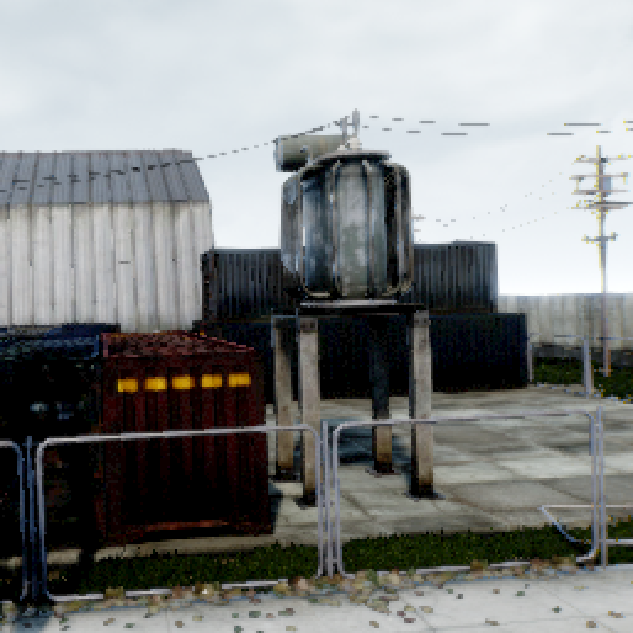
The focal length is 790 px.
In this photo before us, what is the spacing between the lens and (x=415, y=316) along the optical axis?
15162 millimetres

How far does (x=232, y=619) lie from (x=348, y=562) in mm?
2608

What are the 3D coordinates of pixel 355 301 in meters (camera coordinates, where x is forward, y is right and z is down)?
(14.84, 0.61, -0.26)

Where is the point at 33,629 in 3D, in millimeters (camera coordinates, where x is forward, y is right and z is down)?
(8889, -3386, 3722)

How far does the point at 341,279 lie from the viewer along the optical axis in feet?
49.4

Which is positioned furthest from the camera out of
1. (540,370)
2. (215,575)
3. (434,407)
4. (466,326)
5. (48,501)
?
(540,370)

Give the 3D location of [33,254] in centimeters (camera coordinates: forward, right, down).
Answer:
(5262, -1995, -430)

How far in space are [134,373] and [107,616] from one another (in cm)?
397

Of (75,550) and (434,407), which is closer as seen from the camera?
(75,550)

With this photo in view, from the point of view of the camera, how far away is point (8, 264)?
51.9m

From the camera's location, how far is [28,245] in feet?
173

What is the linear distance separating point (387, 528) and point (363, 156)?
262 inches

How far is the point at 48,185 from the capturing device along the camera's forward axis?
57.0m

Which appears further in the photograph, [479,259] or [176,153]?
[176,153]

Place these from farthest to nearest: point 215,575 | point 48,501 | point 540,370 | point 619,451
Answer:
point 540,370, point 619,451, point 48,501, point 215,575

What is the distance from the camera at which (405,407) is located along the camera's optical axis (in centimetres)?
2790

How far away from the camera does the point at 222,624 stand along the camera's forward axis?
9.20 metres

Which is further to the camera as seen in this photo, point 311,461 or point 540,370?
point 540,370

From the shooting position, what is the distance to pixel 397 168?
591 inches

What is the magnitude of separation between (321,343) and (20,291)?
29.9 metres

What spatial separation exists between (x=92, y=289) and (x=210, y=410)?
43.2 meters

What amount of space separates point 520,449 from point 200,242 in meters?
39.2

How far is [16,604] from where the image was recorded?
30.3ft
